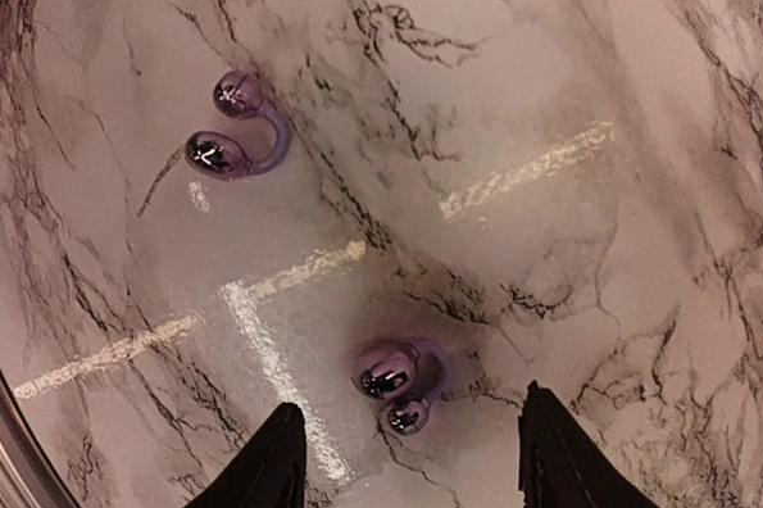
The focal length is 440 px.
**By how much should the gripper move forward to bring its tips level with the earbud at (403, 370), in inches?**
0.8 in

